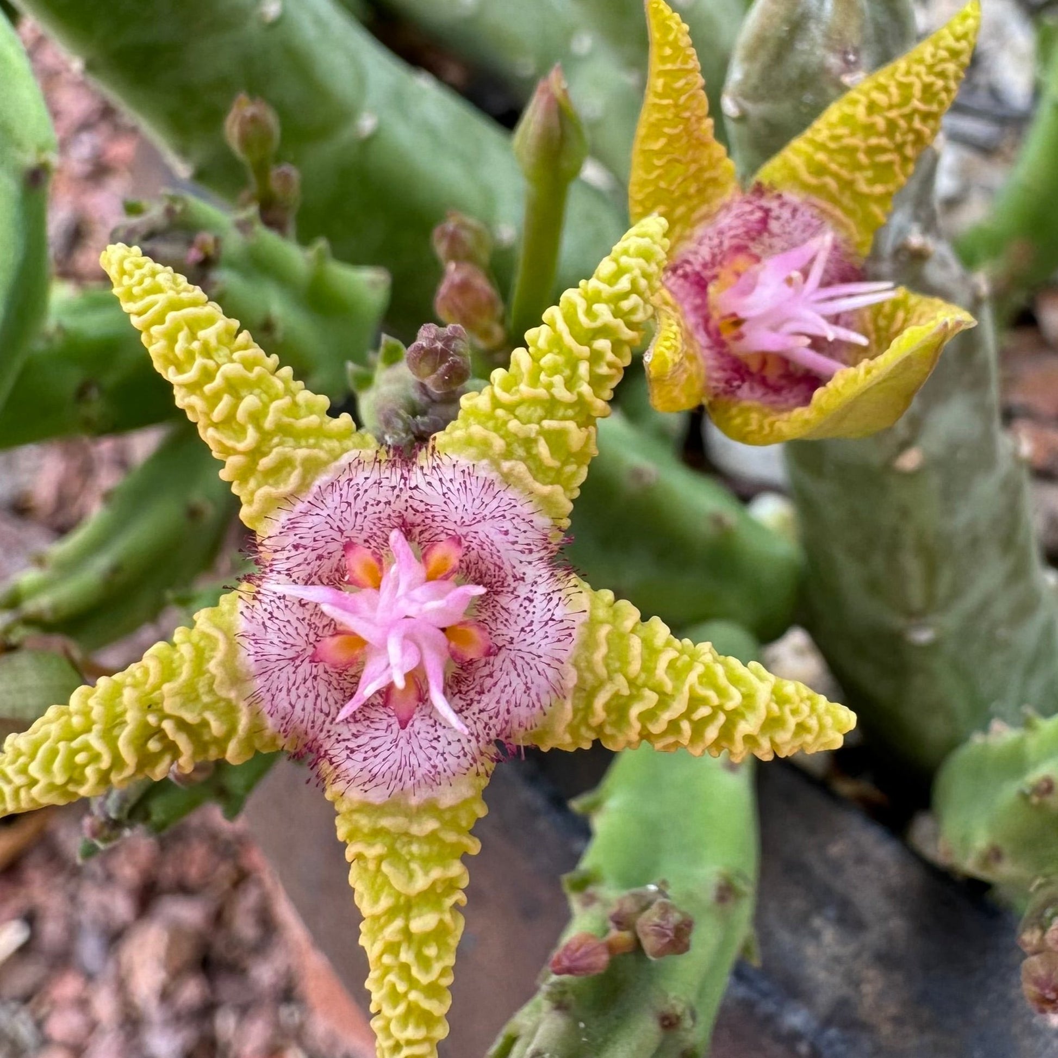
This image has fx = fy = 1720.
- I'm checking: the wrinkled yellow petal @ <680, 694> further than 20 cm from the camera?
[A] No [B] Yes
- [A]
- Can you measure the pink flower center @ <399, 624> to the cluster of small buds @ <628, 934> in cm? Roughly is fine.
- 2 cm
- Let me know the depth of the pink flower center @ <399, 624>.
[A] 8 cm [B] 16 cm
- [A]
